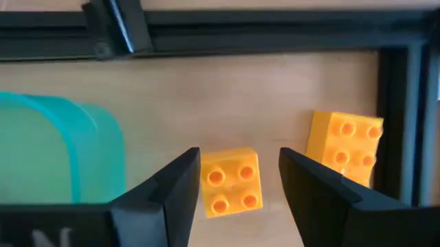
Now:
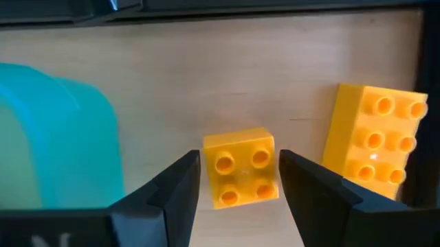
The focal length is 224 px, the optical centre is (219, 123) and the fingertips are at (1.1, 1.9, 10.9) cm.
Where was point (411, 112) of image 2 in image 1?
[369, 134]
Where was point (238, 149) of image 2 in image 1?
[227, 164]
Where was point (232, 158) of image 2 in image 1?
[223, 172]
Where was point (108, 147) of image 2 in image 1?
[116, 163]
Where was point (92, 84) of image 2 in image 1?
[104, 108]
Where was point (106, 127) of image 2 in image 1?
[116, 145]
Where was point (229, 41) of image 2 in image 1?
[221, 75]
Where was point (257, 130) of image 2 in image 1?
[244, 149]
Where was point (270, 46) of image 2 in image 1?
[255, 80]
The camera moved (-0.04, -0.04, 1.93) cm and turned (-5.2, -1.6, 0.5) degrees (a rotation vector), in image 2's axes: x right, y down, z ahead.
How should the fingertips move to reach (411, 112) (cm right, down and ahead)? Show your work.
Match in image 1: (369, 134)
Lens distortion: small
With the camera's turn undone = (369, 134) rotated by (5.2, 1.6, -0.5) degrees = (378, 112)
Parallax in x = 378 − 411 = -33 px
Pixels from centre = 378 − 219 = 159 px
Depth = (focal length × move right − pixels from centre × move ahead) ÷ parallax = (224 × (-0.04) − 159 × 1.93) ÷ (-33) = (-8.96 − 306.87) ÷ (-33) = -315.83 ÷ (-33) = 9.6 cm
Right of the camera = (x − centre x) × depth ÷ focal length = (411 − 219) × 9.6 ÷ 224 = 8.2 cm
Down from the camera = (y − centre y) × depth ÷ focal length = (112 − 123) × 9.6 ÷ 224 = -0.5 cm
From the fingertips = (right, down, depth) − fingertips = (8.2, -0.5, 9.6) − (1.1, 1.9, 10.9) = (7.1, -2.4, -1.3) cm
If I closed now, would that point be between the fingertips? no
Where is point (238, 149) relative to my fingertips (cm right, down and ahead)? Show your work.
Match in image 1: (227, 164)
Lens distortion: small
With the camera's turn undone = (227, 164) rotated by (5.2, 1.6, -0.5) degrees = (233, 143)
Parallax in y = 143 − 149 = -6 px, too small to triangulate
Depth by eye ≈ 9.9 cm
Right of the camera = (x − centre x) × depth ÷ focal length = (238 − 219) × 9.9 ÷ 224 = 0.8 cm
Down from the camera = (y − centre y) × depth ÷ focal length = (149 − 123) × 9.9 ÷ 224 = 1.1 cm
From the fingertips = (right, down, depth) − fingertips = (0.8, 1.1, 9.9) − (1.1, 1.9, 10.9) = (-0.3, -0.8, -1.0) cm
If I closed now, would that point be between the fingertips? maybe
